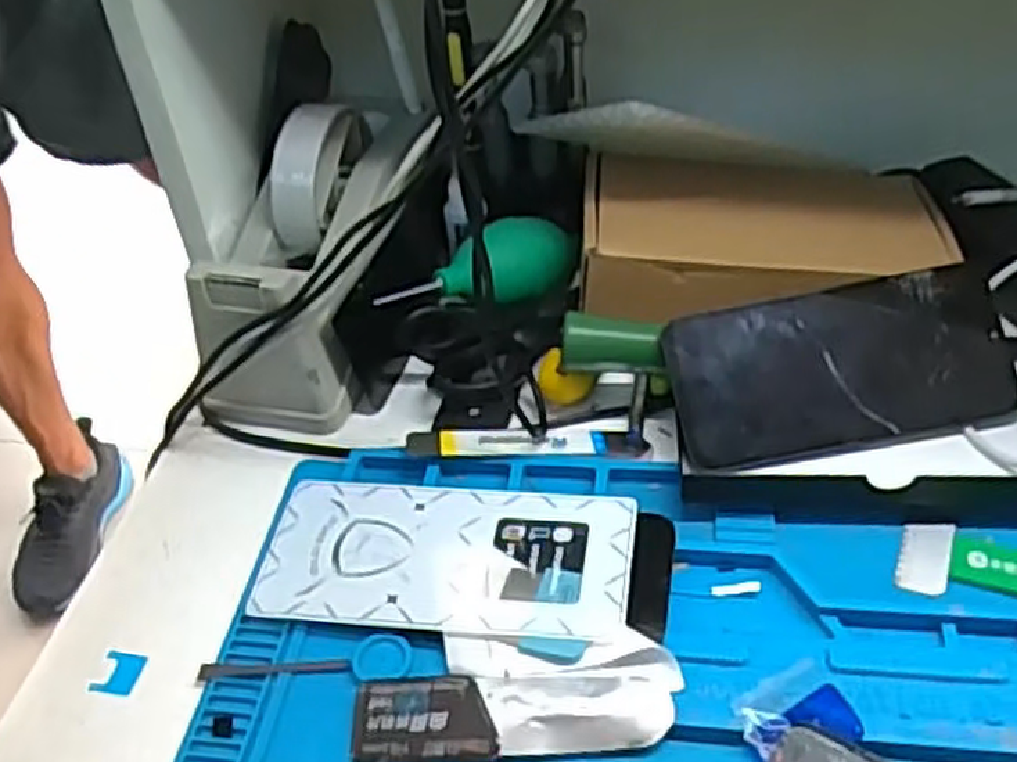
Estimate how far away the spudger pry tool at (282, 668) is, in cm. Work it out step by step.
Edge pixels: (197, 673), (349, 661)
True size across the view ≈ 6.2 cm
Apparent size = √((349 − 197)² + (673 − 661)²) = 152 px
Focal length ≈ 1030 px
Depth = focal length × true size / apparent size = 1030 × 6.2 / 152 = 42.0 cm
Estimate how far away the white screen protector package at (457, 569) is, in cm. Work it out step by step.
Edge pixels: (265, 548), (671, 572)
True size across the view ≈ 17.6 cm
Apparent size = √((671 − 265)² + (572 − 548)²) = 407 px
Depth = focal length × true size / apparent size = 1030 × 17.6 / 407 = 44.5 cm
